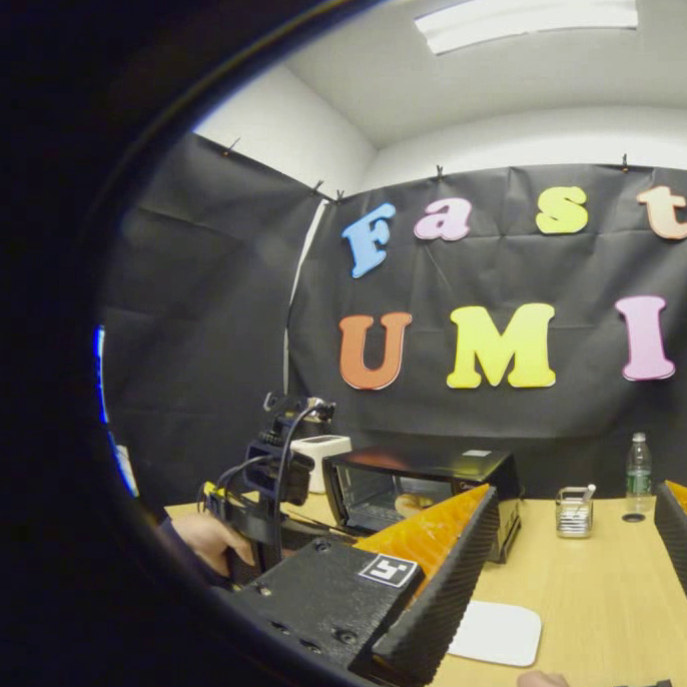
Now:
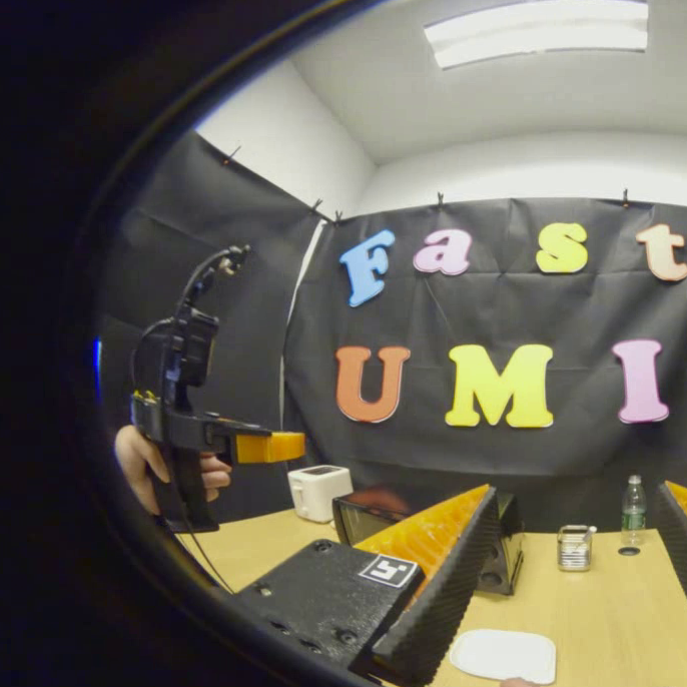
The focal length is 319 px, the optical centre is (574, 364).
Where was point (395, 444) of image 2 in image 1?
[397, 410]
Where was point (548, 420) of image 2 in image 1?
[550, 379]
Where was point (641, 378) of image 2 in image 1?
[645, 333]
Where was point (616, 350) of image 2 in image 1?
[619, 306]
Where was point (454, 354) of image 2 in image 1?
[455, 315]
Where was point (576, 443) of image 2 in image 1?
[579, 402]
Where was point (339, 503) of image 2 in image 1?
[335, 462]
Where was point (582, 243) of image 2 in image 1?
[582, 205]
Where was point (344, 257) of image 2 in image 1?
[346, 232]
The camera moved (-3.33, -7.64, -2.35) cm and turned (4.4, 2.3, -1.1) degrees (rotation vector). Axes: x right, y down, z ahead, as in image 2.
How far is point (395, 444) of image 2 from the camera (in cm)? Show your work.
Same point in image 1: (397, 410)
Lens distortion: too large to triangulate
Depth by eye ≈ 96.0 cm
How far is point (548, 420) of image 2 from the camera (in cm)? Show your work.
Same point in image 1: (550, 379)
Lens distortion: too large to triangulate
Depth by eye ≈ 103.2 cm
